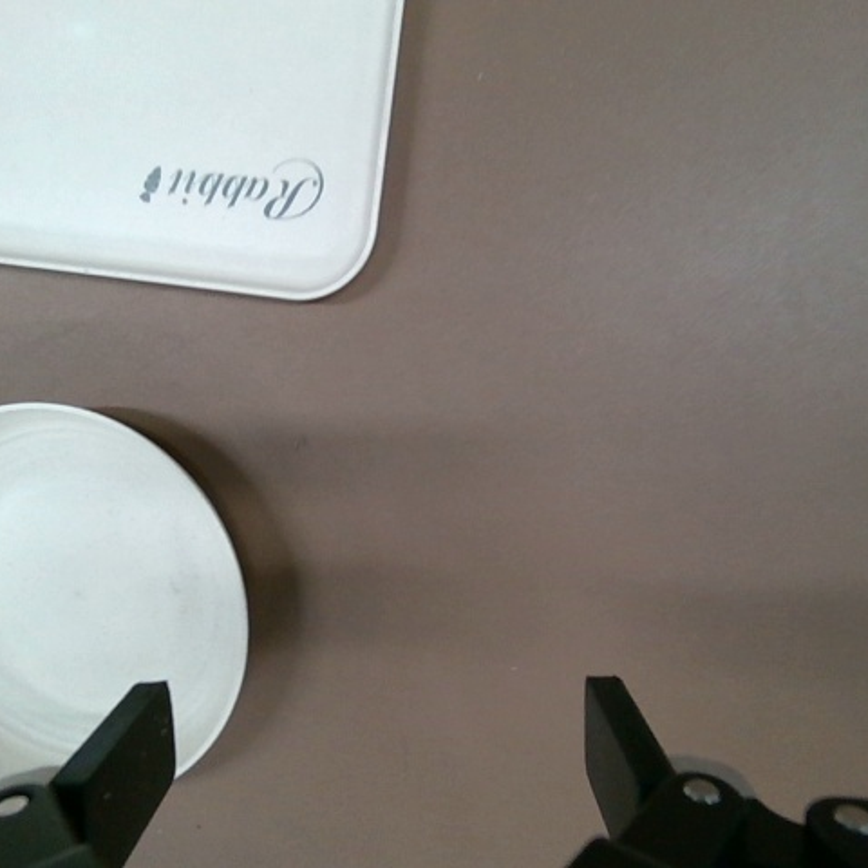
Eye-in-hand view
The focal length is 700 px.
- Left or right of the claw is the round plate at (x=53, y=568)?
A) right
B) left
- B)
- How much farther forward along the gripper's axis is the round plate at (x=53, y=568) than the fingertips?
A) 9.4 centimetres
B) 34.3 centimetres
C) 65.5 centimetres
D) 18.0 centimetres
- D)
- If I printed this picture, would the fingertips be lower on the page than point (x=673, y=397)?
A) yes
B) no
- A)
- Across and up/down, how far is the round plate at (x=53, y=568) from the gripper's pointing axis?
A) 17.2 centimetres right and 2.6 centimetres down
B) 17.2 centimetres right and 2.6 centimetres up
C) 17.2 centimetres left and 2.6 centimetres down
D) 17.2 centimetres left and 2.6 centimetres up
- C)
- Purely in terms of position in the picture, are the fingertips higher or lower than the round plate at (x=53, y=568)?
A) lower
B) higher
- A)
